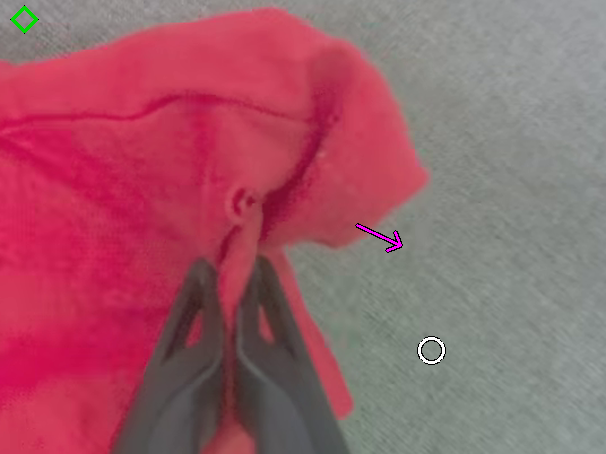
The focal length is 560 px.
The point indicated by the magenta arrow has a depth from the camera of 205 mm.
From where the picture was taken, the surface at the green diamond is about 177 mm away.
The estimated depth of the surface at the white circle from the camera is 206 mm.
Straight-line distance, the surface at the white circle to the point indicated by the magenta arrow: 37 mm.
